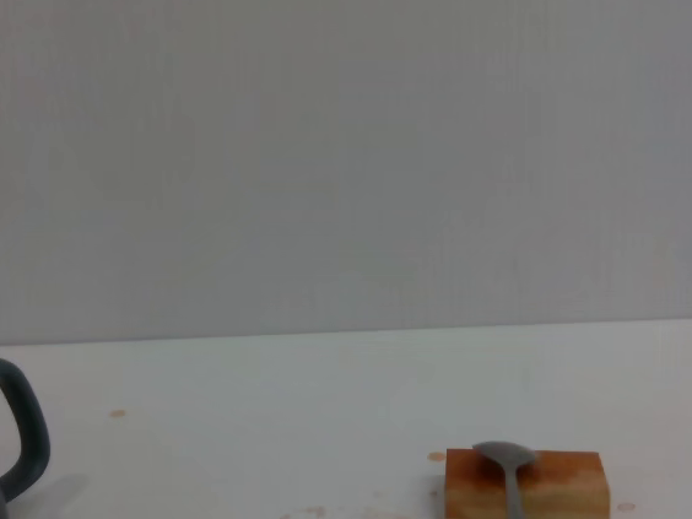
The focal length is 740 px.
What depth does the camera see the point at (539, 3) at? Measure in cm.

41.8

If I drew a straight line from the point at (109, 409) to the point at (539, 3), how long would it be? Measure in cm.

32.5

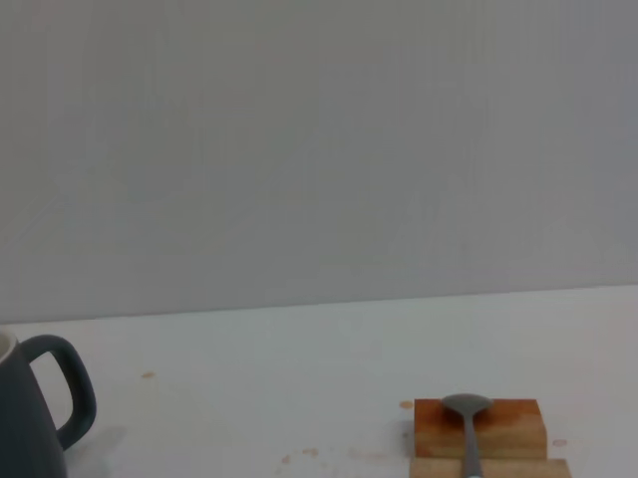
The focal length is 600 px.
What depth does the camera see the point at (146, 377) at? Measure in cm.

40.0

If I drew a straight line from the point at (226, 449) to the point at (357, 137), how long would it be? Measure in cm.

24.3

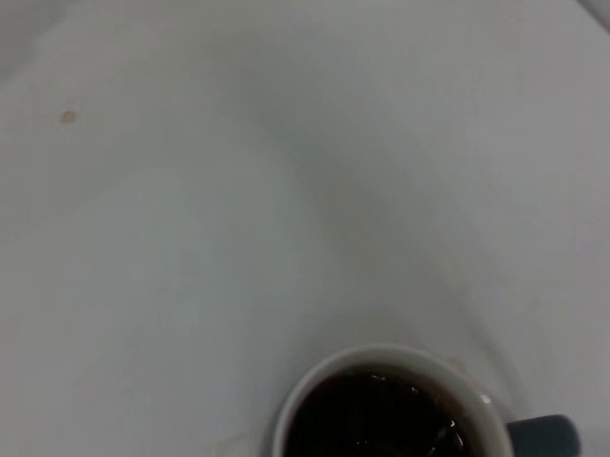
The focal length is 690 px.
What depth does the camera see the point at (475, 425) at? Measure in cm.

25.1

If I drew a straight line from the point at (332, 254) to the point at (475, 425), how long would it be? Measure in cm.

12.3

